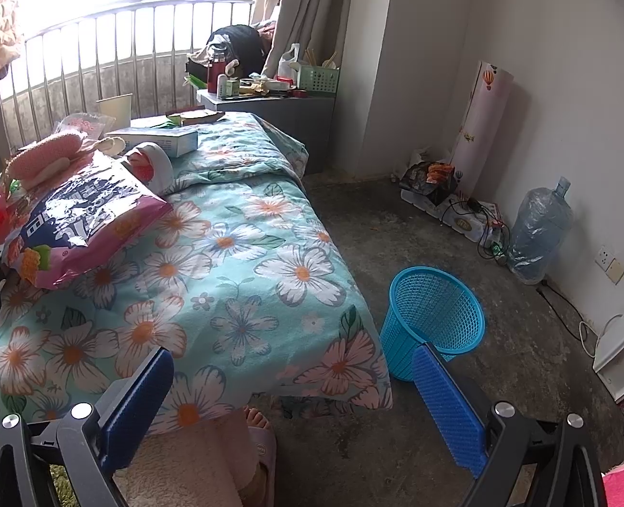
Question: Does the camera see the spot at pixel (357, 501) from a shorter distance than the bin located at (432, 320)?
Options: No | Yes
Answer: Yes

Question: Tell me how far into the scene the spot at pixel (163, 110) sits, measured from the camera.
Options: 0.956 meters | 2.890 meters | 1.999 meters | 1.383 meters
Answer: 1.999 meters

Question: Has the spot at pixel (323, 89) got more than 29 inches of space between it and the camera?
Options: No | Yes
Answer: Yes

